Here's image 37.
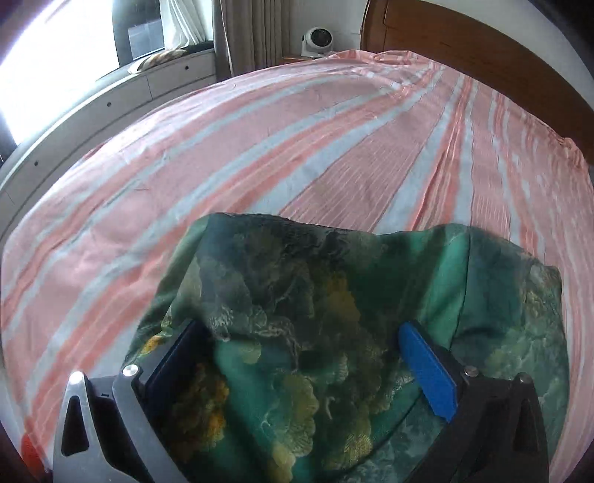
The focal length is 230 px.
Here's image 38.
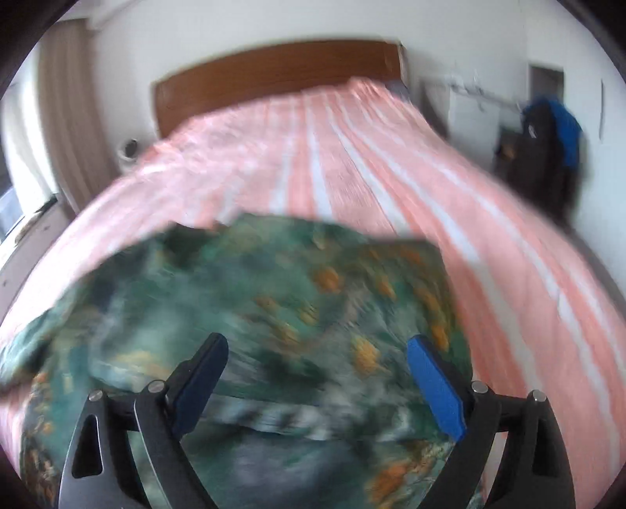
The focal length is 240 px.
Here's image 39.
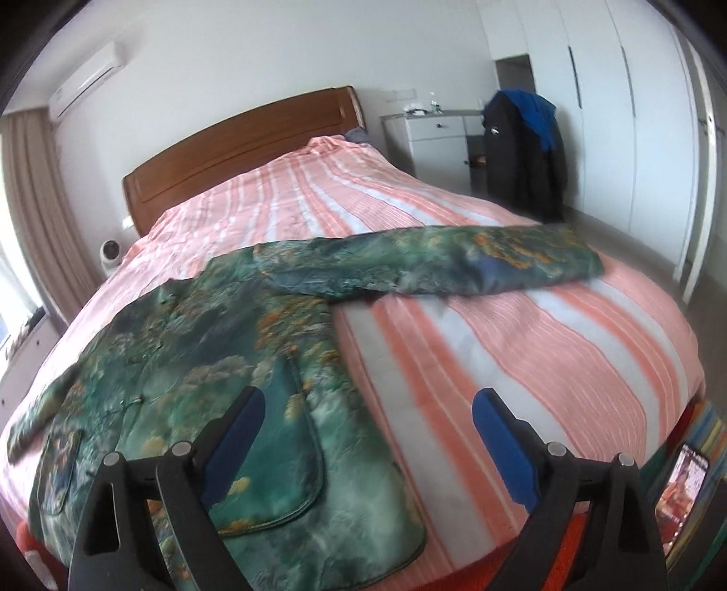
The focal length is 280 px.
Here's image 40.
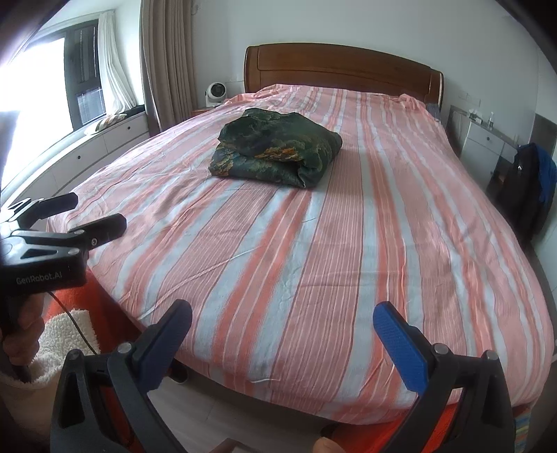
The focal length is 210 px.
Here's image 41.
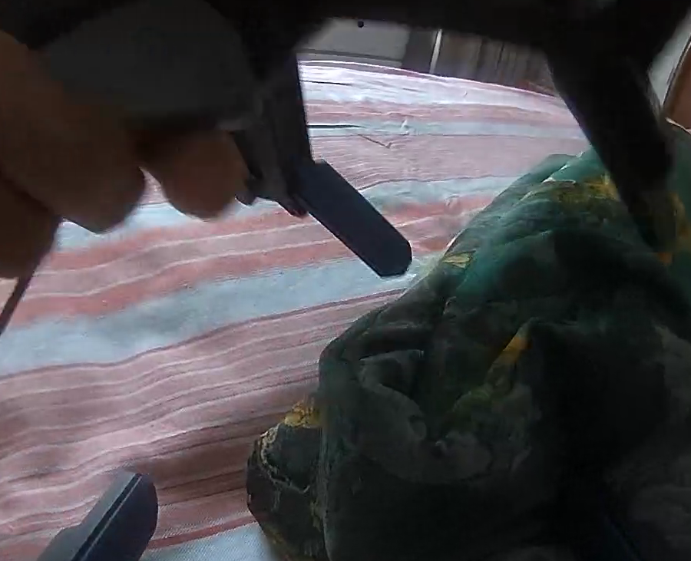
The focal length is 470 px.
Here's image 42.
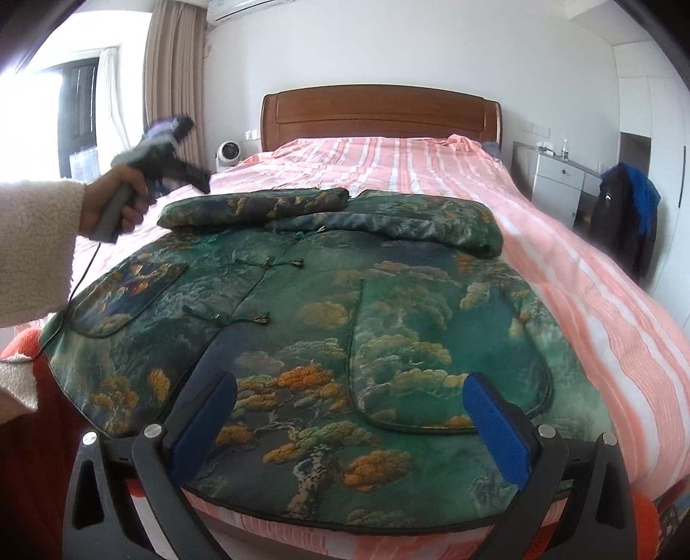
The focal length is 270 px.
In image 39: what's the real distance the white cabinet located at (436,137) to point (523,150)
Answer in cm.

About 60.9 cm apart.

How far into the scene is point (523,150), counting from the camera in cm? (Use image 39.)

That's 138.2 cm.

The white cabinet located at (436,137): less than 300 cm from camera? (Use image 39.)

yep

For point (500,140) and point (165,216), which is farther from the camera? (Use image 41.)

That's point (500,140).

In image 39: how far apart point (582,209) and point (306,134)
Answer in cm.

That's roughly 216.2 cm.

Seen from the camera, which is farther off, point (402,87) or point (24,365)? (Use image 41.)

Point (402,87) is further.

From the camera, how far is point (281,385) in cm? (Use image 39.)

I'd say 21.5 cm.

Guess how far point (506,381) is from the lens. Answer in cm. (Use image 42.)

It's 13.5 cm away.

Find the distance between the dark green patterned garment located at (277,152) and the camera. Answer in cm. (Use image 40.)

Roughly 43.9 cm.

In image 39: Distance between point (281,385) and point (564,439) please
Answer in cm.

I'd say 22.0 cm.

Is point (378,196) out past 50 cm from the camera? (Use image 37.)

nope

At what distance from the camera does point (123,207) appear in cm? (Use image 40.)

Close to 40.7 cm.

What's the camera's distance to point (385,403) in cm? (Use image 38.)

Maybe 12.5 cm.

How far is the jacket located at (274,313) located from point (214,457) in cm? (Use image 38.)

Straight line: 12.4 cm.

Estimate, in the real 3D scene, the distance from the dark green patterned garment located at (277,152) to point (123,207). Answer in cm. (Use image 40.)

Roughly 37.9 cm in a straight line.

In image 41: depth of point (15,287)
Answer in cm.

Its depth is about 17.4 cm.

